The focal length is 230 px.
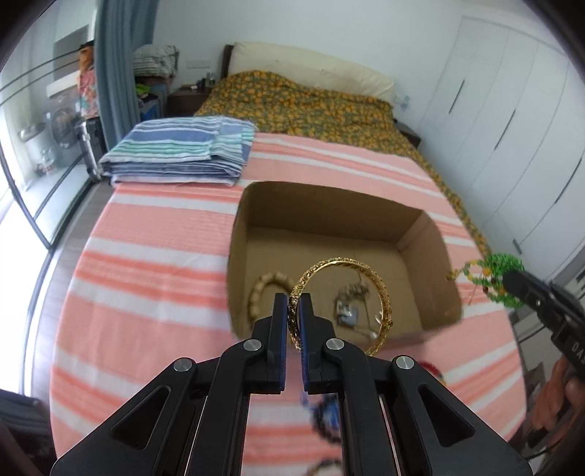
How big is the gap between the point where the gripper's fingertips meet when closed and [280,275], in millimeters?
163

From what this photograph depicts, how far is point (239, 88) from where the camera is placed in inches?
59.73

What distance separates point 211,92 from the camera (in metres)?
1.584

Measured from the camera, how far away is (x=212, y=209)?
0.362 metres

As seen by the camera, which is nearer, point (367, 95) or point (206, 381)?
point (206, 381)

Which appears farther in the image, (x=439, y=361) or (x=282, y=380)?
(x=439, y=361)

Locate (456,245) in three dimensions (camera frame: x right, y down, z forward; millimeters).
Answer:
(413, 6, 452)

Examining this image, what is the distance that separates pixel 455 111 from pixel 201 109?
253.5 cm

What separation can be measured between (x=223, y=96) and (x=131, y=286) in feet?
5.954

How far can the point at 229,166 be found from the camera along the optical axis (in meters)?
0.392

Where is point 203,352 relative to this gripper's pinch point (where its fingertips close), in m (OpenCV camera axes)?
(-0.099, 0.092, 0.094)

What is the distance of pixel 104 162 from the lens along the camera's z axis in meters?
0.323

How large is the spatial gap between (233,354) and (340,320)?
23.1 cm

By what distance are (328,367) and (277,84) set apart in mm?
2050

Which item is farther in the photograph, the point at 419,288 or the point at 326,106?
the point at 326,106

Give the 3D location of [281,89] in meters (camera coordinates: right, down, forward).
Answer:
(-0.077, -1.294, 1.593)

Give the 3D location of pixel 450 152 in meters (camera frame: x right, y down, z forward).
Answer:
(1.737, -0.983, 1.851)

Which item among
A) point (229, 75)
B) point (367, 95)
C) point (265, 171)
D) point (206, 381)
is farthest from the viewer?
point (367, 95)

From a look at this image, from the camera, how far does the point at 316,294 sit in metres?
0.298

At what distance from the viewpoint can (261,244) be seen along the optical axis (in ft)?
1.088

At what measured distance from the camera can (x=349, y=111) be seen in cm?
172.0

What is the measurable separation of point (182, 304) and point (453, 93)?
9.735 ft

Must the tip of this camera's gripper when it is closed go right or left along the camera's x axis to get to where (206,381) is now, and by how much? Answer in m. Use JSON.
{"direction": "left", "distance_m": 0.028}

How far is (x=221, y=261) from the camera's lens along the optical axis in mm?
306

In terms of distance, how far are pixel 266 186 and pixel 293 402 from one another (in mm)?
265

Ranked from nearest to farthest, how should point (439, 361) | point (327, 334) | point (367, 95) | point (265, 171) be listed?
point (327, 334) < point (439, 361) < point (265, 171) < point (367, 95)

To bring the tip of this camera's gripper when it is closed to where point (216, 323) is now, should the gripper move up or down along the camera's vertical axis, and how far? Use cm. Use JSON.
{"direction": "down", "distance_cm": 6.2}
